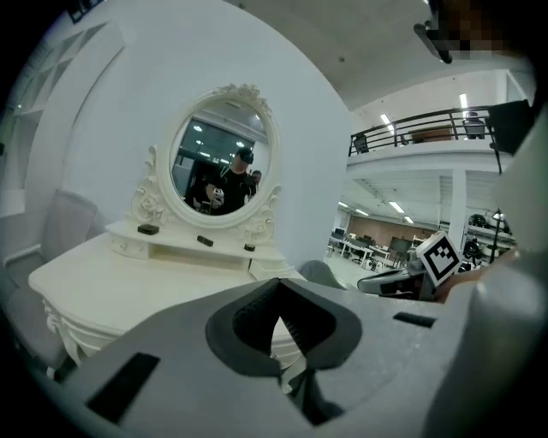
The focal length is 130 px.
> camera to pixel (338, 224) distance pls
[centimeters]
580.9
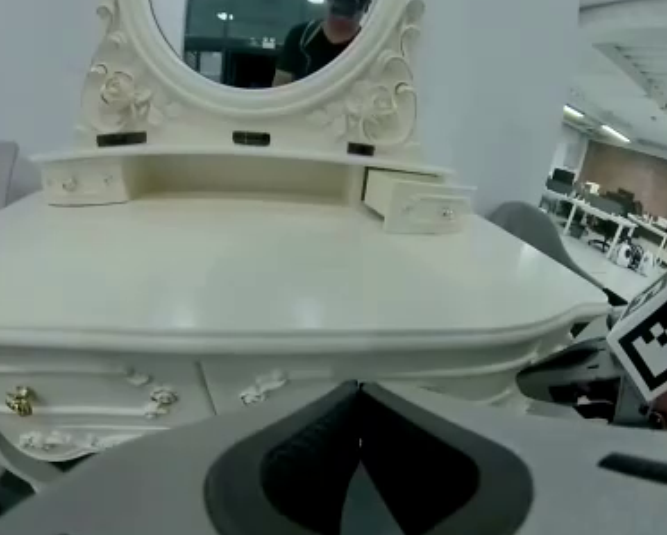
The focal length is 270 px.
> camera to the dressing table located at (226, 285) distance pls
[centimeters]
22.8
